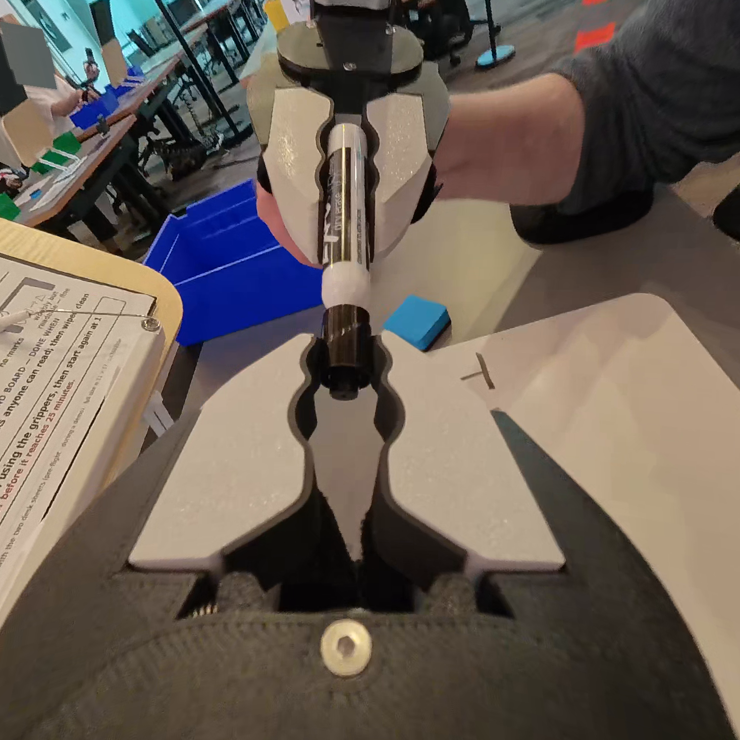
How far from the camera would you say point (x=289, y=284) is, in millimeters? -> Roughly 481 millimeters from the viewpoint.
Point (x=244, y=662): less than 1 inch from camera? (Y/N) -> N
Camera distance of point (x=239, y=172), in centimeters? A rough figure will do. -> Its depth is about 327 centimeters.
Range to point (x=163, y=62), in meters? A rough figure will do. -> Looks like 3.28 meters.
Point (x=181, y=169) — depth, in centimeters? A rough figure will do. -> It's 369 centimeters away.
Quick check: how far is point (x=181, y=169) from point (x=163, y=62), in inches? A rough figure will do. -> Somewhere around 32 inches.
